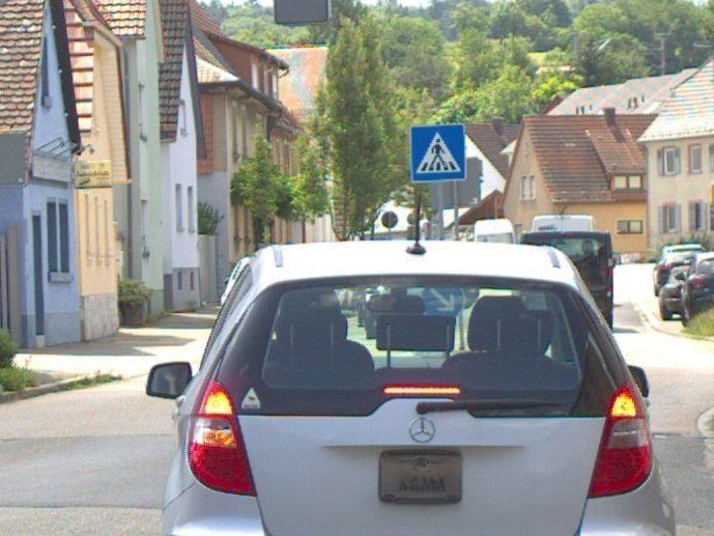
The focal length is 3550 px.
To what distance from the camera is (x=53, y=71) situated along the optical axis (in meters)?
59.4

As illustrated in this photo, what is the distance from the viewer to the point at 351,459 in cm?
1182

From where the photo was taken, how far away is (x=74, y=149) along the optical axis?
60.6 meters

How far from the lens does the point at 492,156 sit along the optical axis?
47.1 meters

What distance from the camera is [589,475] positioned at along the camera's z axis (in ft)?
38.9

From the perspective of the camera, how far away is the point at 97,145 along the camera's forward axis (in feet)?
208
